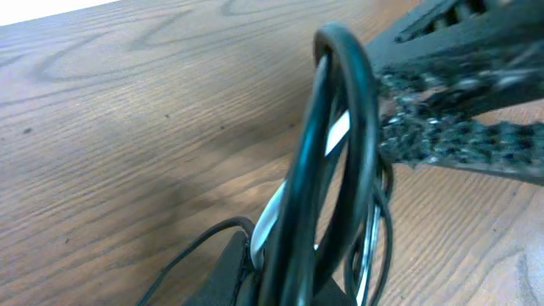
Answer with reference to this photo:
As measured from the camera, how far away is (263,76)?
332 millimetres

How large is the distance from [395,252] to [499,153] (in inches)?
7.66

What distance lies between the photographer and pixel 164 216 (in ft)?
0.73

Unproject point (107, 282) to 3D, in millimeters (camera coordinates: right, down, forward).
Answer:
(-117, 91, 192)

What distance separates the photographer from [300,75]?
1.124 ft

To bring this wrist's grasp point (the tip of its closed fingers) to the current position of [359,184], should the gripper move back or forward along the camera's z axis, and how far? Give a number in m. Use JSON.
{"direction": "back", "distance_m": 0.031}

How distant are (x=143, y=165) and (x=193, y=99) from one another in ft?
0.30

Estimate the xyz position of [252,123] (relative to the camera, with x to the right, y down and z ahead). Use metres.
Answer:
(-0.022, -0.031, 0.288)

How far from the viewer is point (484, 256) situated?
23.9 cm

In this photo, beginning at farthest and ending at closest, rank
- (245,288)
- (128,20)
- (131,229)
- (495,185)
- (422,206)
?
(128,20)
(495,185)
(422,206)
(131,229)
(245,288)

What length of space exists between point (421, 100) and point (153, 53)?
32.9cm

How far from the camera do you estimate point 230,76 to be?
32.4 centimetres

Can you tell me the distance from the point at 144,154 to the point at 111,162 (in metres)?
0.03

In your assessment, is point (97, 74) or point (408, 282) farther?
point (97, 74)

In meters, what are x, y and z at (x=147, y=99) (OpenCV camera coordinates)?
(-0.133, -0.057, 0.289)

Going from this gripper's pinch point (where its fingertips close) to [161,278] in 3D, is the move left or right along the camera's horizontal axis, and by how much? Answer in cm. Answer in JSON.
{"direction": "left", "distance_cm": 8.0}

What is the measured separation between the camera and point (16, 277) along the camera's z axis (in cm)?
18.6

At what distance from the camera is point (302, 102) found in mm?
316

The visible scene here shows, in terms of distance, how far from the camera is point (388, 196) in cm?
25.8

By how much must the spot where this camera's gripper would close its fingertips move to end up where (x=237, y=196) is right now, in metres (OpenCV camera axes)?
(-0.031, 0.004, 0.145)

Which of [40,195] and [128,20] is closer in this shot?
[40,195]

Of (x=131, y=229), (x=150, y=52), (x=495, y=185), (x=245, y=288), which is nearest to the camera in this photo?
(x=245, y=288)

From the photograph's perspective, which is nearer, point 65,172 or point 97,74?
point 65,172

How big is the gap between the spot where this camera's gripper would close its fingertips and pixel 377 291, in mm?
158

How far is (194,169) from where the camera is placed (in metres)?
0.25

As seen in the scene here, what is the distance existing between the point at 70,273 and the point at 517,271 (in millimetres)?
356

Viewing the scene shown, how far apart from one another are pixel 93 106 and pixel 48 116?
1.54 inches
